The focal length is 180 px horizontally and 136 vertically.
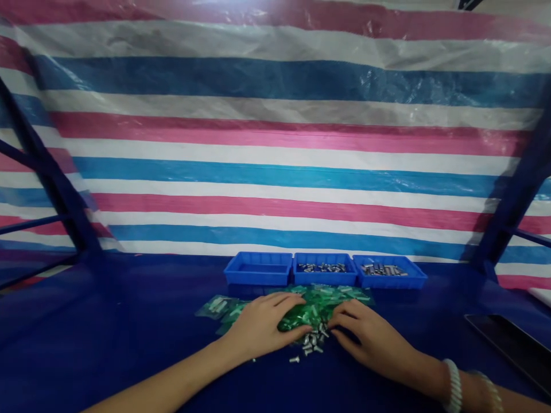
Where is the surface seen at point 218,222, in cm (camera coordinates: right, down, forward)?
(-17.0, 6.4, 60.0)

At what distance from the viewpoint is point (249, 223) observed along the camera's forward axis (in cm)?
58.3

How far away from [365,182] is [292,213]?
23.9 centimetres

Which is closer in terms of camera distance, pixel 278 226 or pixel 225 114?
pixel 225 114

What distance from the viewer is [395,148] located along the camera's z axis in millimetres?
396

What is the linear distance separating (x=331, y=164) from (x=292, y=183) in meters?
0.125

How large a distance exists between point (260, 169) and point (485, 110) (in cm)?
53.7

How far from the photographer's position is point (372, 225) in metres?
0.515

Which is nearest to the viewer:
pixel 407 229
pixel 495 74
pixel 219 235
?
pixel 495 74

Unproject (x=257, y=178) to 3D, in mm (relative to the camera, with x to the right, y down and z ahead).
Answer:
(-45, -102, 523)

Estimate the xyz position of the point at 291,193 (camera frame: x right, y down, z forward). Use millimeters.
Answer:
(47, -51, 519)

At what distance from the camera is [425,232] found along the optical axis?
0.477m

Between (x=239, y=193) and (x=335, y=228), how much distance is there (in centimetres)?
31.5

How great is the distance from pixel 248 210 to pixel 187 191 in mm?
177

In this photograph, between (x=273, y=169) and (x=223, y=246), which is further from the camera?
(x=223, y=246)

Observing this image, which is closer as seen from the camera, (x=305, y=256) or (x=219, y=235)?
(x=305, y=256)

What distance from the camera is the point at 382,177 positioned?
17.66 inches

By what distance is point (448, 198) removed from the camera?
429 mm

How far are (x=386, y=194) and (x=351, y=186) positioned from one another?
0.337ft

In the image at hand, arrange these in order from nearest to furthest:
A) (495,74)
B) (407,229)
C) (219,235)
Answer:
(495,74)
(407,229)
(219,235)

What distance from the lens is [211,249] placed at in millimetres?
630

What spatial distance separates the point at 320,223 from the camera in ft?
1.793

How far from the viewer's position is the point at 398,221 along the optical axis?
0.488 m
